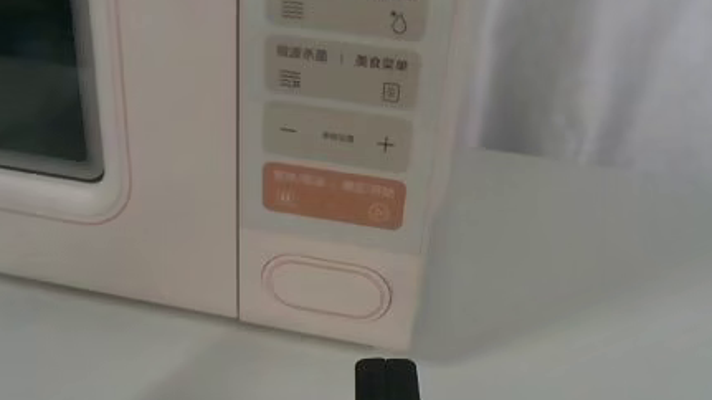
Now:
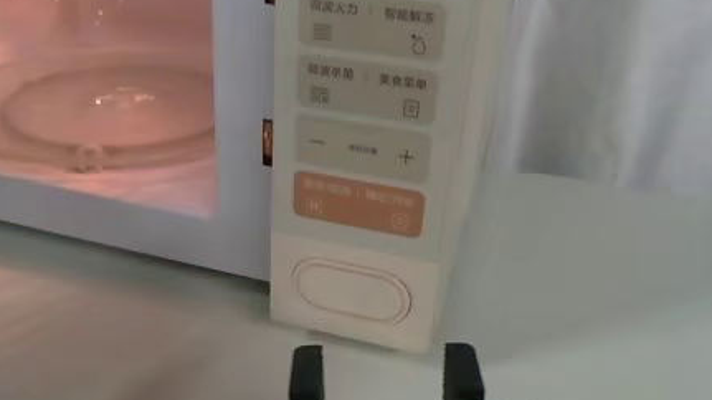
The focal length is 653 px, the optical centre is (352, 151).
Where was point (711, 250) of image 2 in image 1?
[679, 226]
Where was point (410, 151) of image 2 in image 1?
[390, 138]
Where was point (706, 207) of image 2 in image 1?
[670, 182]
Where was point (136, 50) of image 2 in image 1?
hidden
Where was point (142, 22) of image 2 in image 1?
hidden
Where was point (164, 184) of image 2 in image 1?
hidden
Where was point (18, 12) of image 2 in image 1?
out of view
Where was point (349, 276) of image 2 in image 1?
[324, 273]
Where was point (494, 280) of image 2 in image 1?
[469, 266]
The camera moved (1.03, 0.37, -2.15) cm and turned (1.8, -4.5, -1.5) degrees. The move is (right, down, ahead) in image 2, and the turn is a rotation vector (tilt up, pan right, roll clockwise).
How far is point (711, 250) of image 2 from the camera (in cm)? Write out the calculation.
In image 1: (679, 226)
Lens distortion: small
Without the rotation = (679, 226) rotated by (-1.8, 4.5, 1.5) degrees = (745, 260)
Disparity in x = 745 - 711 = 34 px
Pixels from centre = 745 - 352 = 393 px
Depth = (focal length * move right - pixels from centre * move ahead) / disparity = (653 * 1.03 - 393 * (-2.15)) / 34 = (672.59 - (-844.95)) / 34 = 1517.54 / 34 = 44.6 cm
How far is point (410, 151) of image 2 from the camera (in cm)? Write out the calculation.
In image 1: (390, 138)
Lens distortion: small
Without the rotation = (390, 138) rotated by (-1.8, 4.5, 1.5) degrees = (442, 160)
Disparity in x = 442 - 410 = 32 px
Pixels from centre = 442 - 352 = 90 px
Depth = (focal length * move right - pixels from centre * move ahead) / disparity = (653 * 1.03 - 90 * (-2.15)) / 32 = (672.59 - (-193.5)) / 32 = 866.09 / 32 = 27.1 cm
